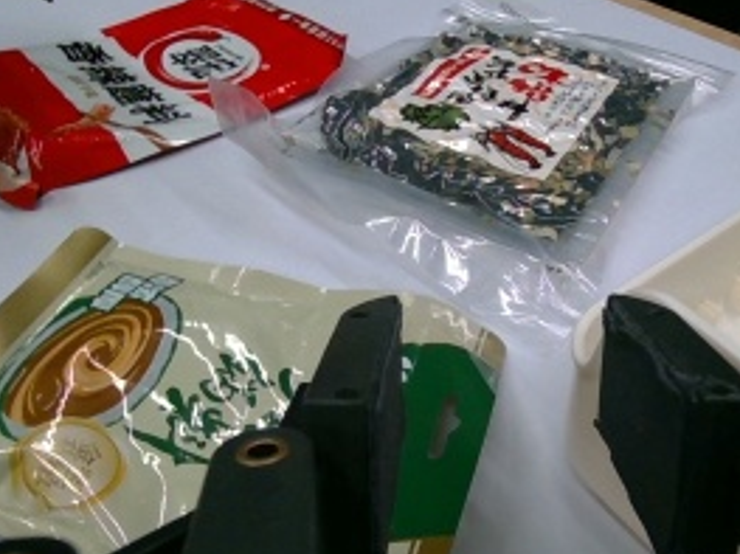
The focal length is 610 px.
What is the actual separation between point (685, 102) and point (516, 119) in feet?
0.39

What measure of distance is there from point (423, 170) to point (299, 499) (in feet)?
0.80

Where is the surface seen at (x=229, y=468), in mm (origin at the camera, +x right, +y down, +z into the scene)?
(-15, 21, 68)

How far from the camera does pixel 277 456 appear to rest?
7.0cm

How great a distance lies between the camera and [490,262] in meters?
0.25

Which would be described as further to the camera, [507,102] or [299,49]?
[299,49]

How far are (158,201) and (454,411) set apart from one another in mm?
191

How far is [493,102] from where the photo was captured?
0.33 meters

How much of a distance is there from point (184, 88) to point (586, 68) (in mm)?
238

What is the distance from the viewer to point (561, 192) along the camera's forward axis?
0.900 ft

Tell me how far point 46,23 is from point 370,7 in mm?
222

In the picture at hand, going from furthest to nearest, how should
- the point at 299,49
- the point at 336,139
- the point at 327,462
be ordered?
the point at 299,49, the point at 336,139, the point at 327,462

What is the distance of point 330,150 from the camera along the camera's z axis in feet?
1.01

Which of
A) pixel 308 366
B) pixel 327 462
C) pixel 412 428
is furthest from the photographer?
pixel 308 366

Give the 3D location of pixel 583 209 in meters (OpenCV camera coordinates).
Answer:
(0.097, -0.031, 0.268)

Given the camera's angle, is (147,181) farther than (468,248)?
Yes

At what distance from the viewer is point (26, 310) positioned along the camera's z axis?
232 mm

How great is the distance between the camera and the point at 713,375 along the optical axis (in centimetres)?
7.0

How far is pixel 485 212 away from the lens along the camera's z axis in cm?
26.9

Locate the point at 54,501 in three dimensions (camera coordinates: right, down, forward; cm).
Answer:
(-8.5, 6.2, 17.6)

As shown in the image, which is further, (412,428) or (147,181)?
(147,181)

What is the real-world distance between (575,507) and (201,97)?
0.999ft

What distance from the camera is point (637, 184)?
0.973 feet
